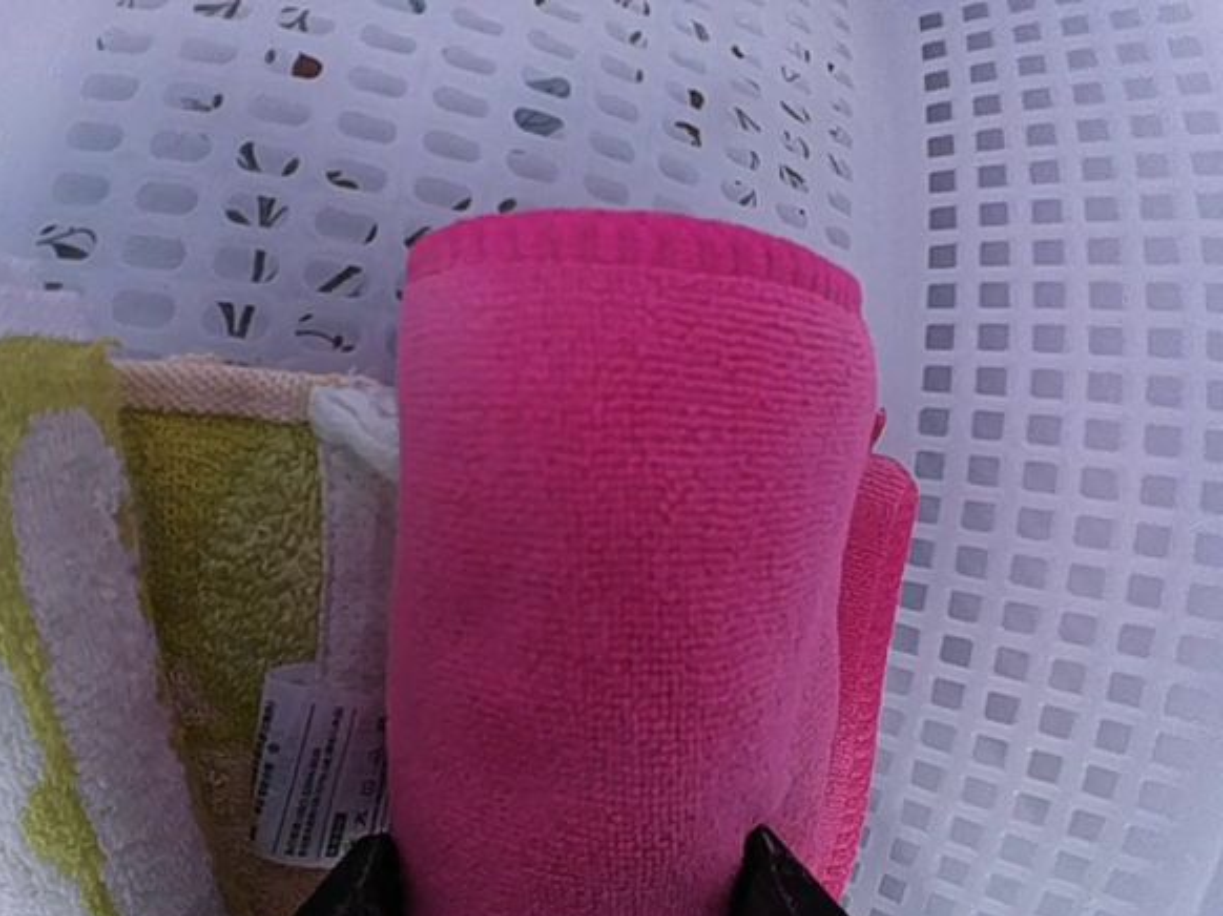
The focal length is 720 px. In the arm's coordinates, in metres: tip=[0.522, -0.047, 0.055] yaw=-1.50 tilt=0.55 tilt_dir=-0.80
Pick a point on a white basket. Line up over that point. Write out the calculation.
White basket: at (221, 167)
Spot straight below the gripper: (563, 865)
Gap right in the image: about -0.040 m
Gap up in the image: about 0.108 m
Image right, in the arm's axes = (cos(yaw), sin(yaw)) = (cos(-1.50), sin(-1.50)) = (0.071, -0.997)
Image up, in the arm's axes = (-sin(yaw), cos(yaw)) = (0.997, 0.071)
Move = gap right * image right + gap up * image up = -0.040 * (0.071, -0.997) + 0.108 * (0.997, 0.071) = (0.105, 0.048) m
Goal = tip + move = (0.522, -0.047) + (0.105, 0.048) = (0.627, 0.001) m
Length of the move = sqrt(0.105^2 + 0.048^2) = 0.115 m
Lined up before moving (within 0.02 m)? 0.115 >= 0.02, so no
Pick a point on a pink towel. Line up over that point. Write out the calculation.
Pink towel: at (650, 547)
Spot straight below the gripper: (563, 865)
Gap right in the image: about -0.001 m
Gap up in the image: about 0.050 m
Image right, in the arm's axes = (cos(yaw), sin(yaw)) = (cos(-1.50), sin(-1.50)) = (0.071, -0.997)
Image up, in the arm's axes = (-sin(yaw), cos(yaw)) = (0.997, 0.071)
Move = gap right * image right + gap up * image up = -0.001 * (0.071, -0.997) + 0.050 * (0.997, 0.071) = (0.050, 0.005) m
Goal = tip + move = (0.522, -0.047) + (0.050, 0.005) = (0.572, -0.042) m
Length of the move = sqrt(0.050^2 + 0.005^2) = 0.050 m
Lined up before moving (within 0.02 m)? 0.050 >= 0.02, so no
